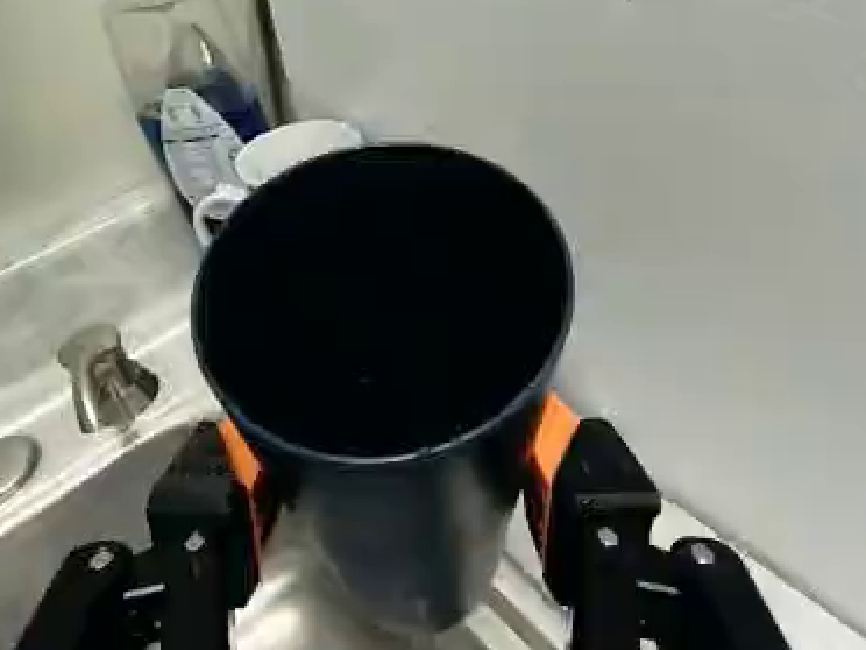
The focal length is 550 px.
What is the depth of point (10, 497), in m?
0.369
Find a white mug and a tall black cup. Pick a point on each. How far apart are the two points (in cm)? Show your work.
White mug: pixel (289, 145), depth ≈ 39.5 cm
Tall black cup: pixel (382, 299), depth ≈ 17.2 cm
Offset across the image ≈ 13.0 cm
Depth offset = 39.5 - 17.2 = 22.3 cm
Total distance = √(offset across the image² + depth offset²) = √(13.0² + 22.3²) = 25.8 cm
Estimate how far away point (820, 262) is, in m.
0.200
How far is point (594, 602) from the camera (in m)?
0.108
